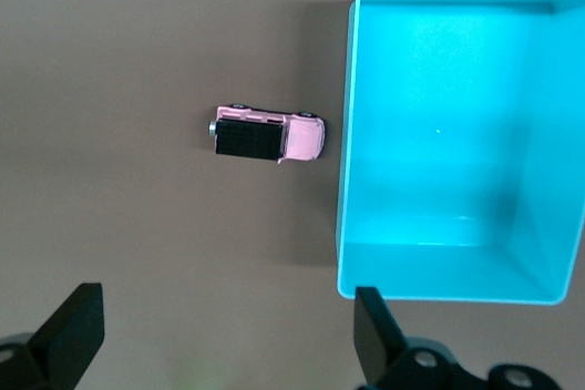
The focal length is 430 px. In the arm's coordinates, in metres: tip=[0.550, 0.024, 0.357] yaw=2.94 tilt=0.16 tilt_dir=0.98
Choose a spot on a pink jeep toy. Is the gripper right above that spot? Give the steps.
Pink jeep toy: pixel (244, 131)
Spot straight below the gripper: (265, 116)
Gap right in the image ≈ -0.022 m
Gap up in the image ≈ -0.015 m
Image right, in the arm's axes = (cos(yaw), sin(yaw)) = (cos(2.94), sin(2.94)) = (-0.980, 0.200)
Image up, in the arm's axes = (-sin(yaw), cos(yaw)) = (-0.200, -0.980)
Move = gap right * image right + gap up * image up = -0.022 * (-0.980, 0.200) + (-0.015) * (-0.200, -0.980) = (0.025, 0.010) m
New position = tip + move = (0.550, 0.024) + (0.025, 0.010) = (0.575, 0.034) m
Distance to move = sqrt(0.025^2 + 0.010^2) = 0.027 m
Lined up (within 0.02 m)? 0.027 >= 0.02, so no
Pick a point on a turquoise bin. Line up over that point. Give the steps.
Turquoise bin: pixel (478, 86)
Spot straight below the gripper: (265, 116)
Gap right in the image ≈ 0.242 m
Gap up in the image ≈ 0.027 m
Image right, in the arm's axes = (cos(yaw), sin(yaw)) = (cos(2.94), sin(2.94)) = (-0.980, 0.200)
Image up, in the arm's axes = (-sin(yaw), cos(yaw)) = (-0.200, -0.980)
Move = gap right * image right + gap up * image up = 0.242 * (-0.980, 0.200) + 0.027 * (-0.200, -0.980) = (-0.243, 0.022) m
New position = tip + move = (0.550, 0.024) + (-0.243, 0.022) = (0.307, 0.046) m
Distance to move = sqrt((-0.243)^2 + 0.022^2) = 0.244 m
Lined up before the move (within 0.02 m)? 0.244 >= 0.02, so no
